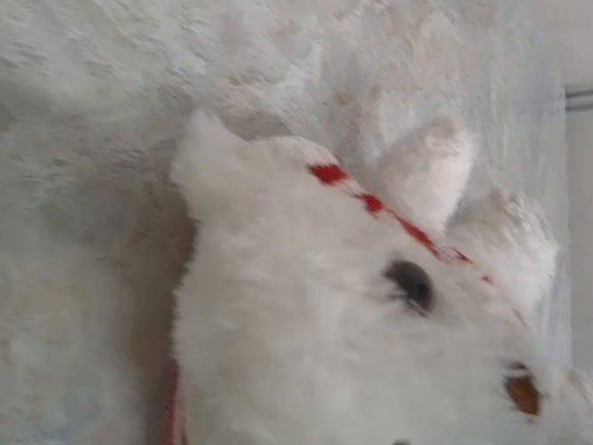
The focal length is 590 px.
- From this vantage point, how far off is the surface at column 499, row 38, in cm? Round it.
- Somewhere near 59 cm.
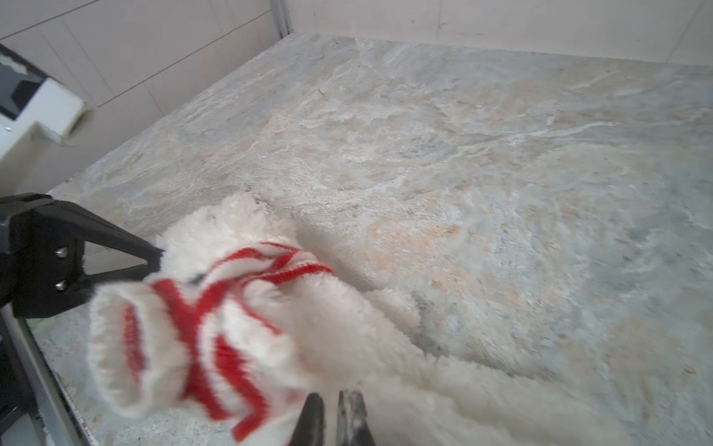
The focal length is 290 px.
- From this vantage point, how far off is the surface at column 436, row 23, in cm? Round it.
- Somewhere near 60 cm.
